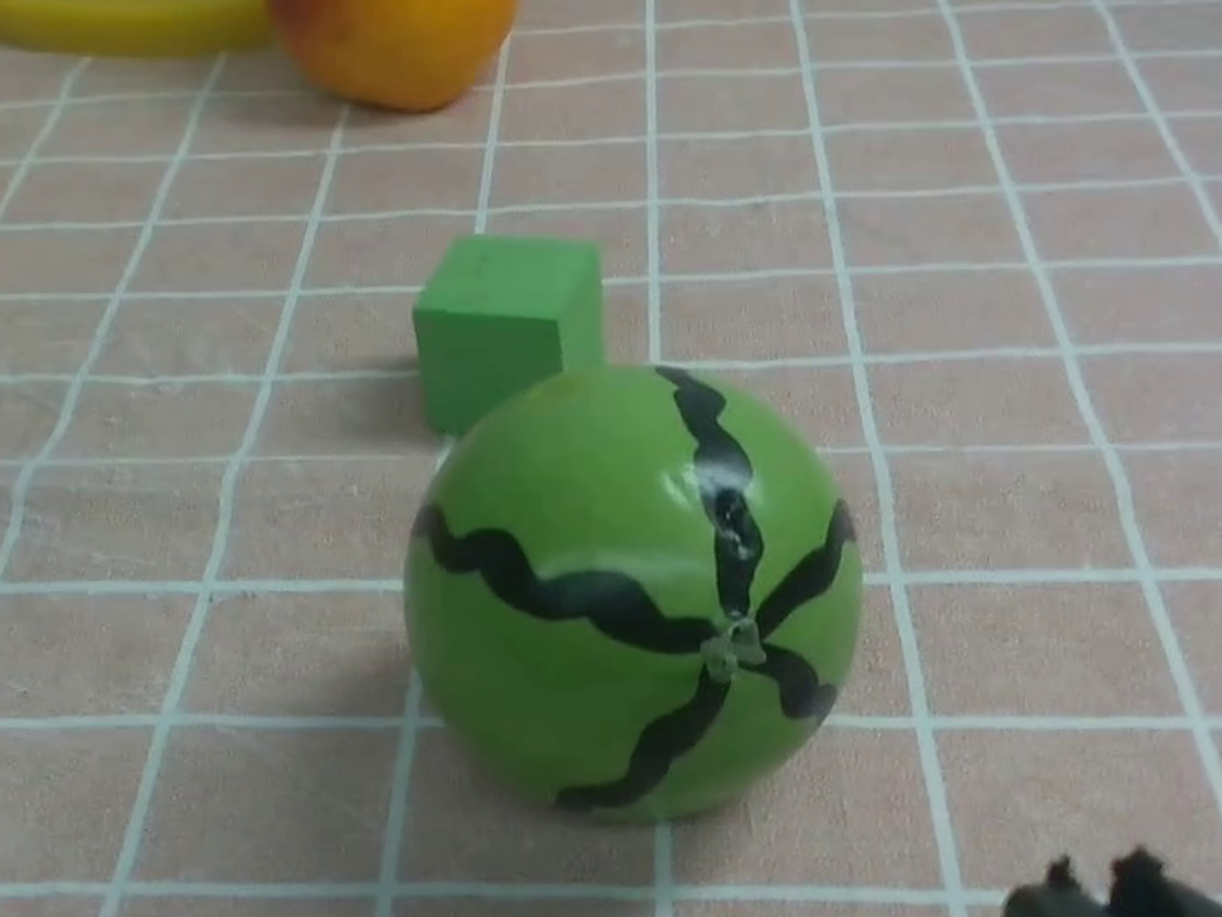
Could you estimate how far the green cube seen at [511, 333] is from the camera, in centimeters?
Depth: 33.7 cm.

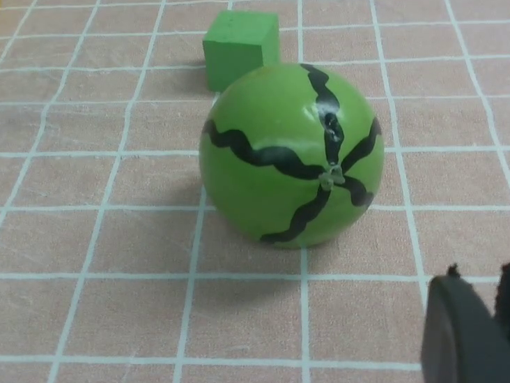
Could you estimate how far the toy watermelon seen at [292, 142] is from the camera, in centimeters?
Depth: 22.5 cm.

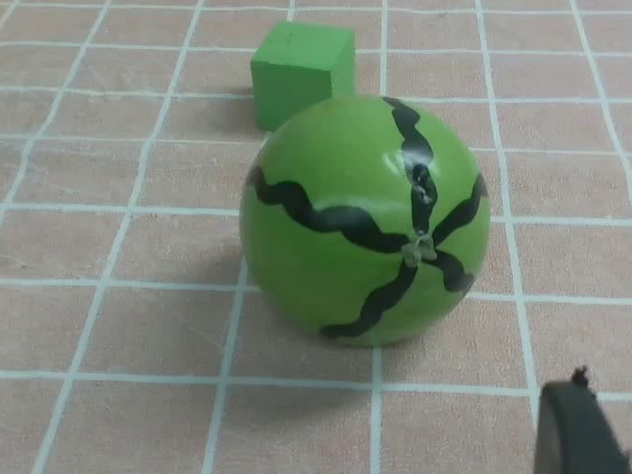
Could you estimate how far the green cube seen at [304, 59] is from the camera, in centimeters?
Depth: 33.7 cm.

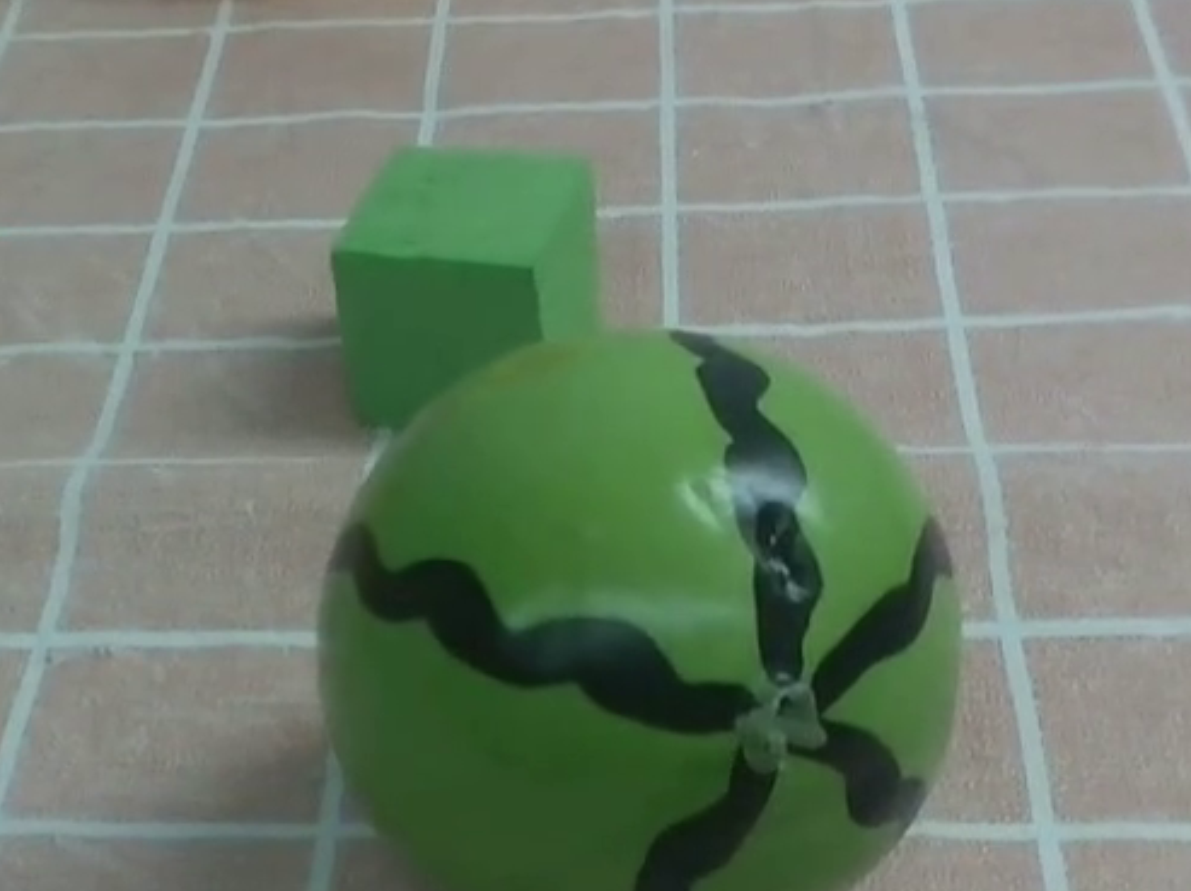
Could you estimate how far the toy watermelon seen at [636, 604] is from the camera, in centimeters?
Depth: 22.5 cm.

